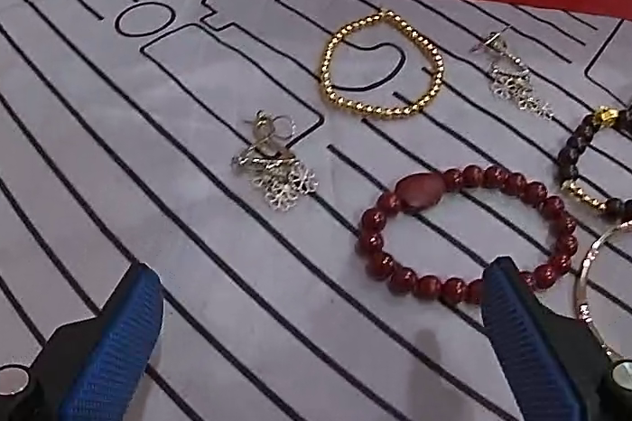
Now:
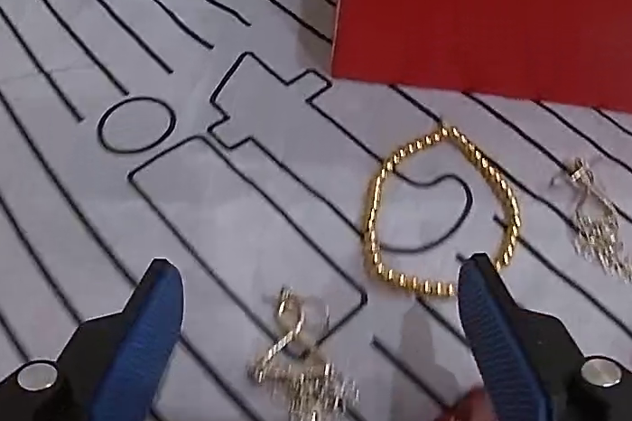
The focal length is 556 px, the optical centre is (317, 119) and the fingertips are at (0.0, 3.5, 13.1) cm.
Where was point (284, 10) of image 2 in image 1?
out of view
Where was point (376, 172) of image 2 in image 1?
[328, 40]
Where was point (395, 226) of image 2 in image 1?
[345, 74]
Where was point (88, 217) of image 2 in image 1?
[110, 78]
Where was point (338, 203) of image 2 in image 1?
[300, 60]
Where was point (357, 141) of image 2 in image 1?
[315, 23]
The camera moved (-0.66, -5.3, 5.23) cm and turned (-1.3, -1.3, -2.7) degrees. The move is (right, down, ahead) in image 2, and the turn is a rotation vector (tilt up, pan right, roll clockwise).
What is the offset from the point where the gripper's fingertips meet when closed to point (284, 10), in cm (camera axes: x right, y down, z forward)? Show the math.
Same point in image 1: out of view, so can't triangulate
Depth by eye ≈ 22.3 cm
Right of the camera = (x − centre x) × depth / focal length = (284 − 317) × 22.3 / 556 = -1.3 cm
Down from the camera = (y − centre y) × depth / focal length = (10 − 119) × 22.3 / 556 = -4.4 cm
From the fingertips = (right, down, depth) − fingertips = (-1.3, -4.4, 22.3) − (0.0, 3.5, 13.1) = (-1.3, -7.9, 9.2) cm
If I closed now, would that point be between the fingertips? no
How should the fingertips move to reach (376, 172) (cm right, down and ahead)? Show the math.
Same point in image 1: (328, 40)
Lens distortion: small
Corrected for the turn = (328, 40) rotated by (1.3, 1.3, 2.7) degrees = (345, 28)
Shift in y = 28 − 172 = -144 px
Pixels from centre = 28 − 119 = -91 px
Depth = (focal length × move down − pixels from centre × move ahead) / shift = (556 × (-5.3) − (-91) × 5.23) / (-144) = (-2946.8 − (-475.93)) / (-144) = -2470.87 / (-144) = 17.2 cm
Right of the camera = (x − centre x) × depth / focal length = (376 − 317) × 17.2 / 556 = 1.8 cm
Down from the camera = (y − centre y) × depth / focal length = (172 − 119) × 17.2 / 556 = 1.6 cm
From the fingertips = (right, down, depth) − fingertips = (1.8, 1.6, 17.2) − (0.0, 3.5, 13.1) = (1.8, -1.9, 4.1) cm
If I closed now, would that point be between the fingertips? no
